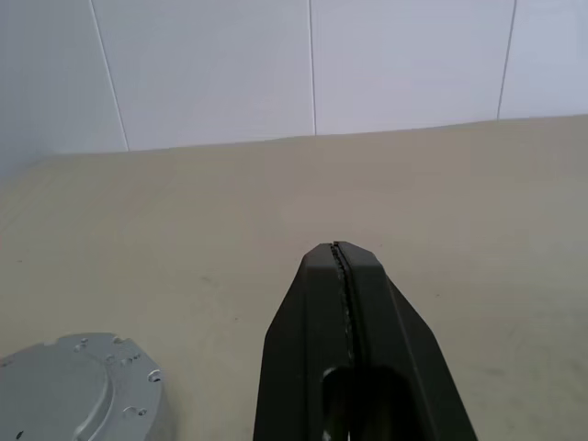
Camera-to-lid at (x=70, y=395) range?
16.3 cm
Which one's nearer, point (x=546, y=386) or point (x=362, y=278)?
point (x=362, y=278)
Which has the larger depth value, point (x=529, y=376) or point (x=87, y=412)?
point (x=529, y=376)
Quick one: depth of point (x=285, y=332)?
6.6 cm
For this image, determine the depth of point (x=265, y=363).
6.2 cm
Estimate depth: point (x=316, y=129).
75.5 cm
